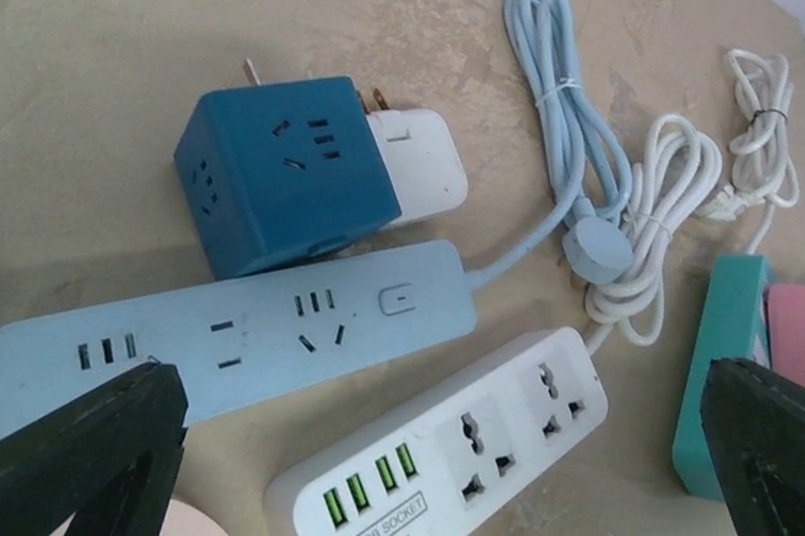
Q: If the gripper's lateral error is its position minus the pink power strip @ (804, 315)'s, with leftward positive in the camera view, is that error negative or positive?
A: positive
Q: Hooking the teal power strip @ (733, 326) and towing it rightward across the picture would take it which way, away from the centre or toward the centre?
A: away from the centre
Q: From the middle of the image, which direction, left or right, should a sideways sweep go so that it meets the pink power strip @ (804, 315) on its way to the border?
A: right
